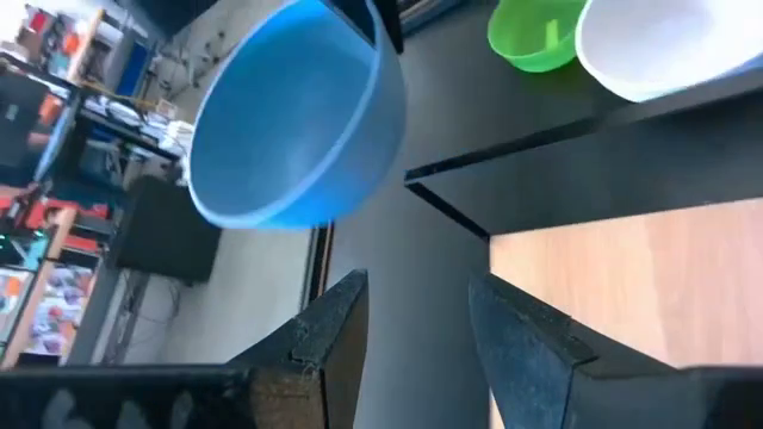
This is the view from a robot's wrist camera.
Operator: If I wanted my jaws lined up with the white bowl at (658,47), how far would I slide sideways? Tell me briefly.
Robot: 23.7 cm right, roughly.
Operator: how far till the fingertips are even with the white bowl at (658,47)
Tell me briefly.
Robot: 28.3 cm or so.
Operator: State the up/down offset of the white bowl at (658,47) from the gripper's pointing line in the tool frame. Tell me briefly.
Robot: Roughly 8.4 cm up.
